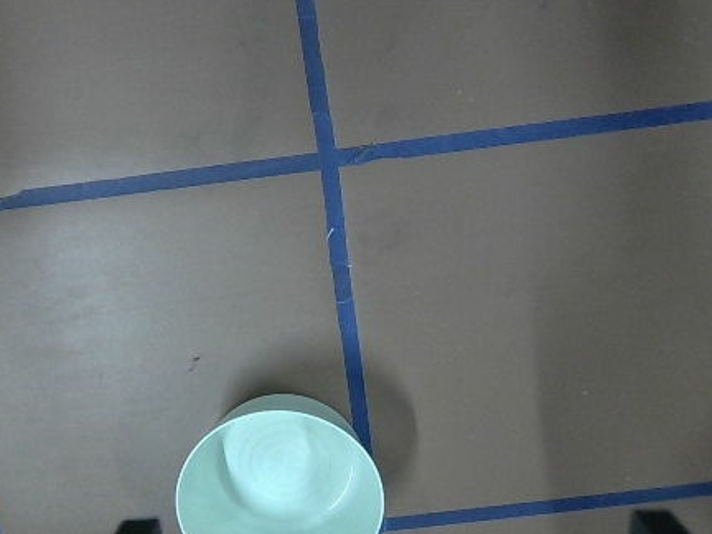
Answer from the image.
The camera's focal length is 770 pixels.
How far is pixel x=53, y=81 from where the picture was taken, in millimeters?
About 412 millimeters.

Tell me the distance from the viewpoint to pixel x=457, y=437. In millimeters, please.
Maybe 481 millimeters.

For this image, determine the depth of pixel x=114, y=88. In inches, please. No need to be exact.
The camera is 16 inches from pixel x=114, y=88.

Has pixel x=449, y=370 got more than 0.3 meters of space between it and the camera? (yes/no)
Yes.

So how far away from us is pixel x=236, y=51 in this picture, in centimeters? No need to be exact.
Somewhere near 41 centimeters.

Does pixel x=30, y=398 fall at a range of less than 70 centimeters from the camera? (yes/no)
Yes.

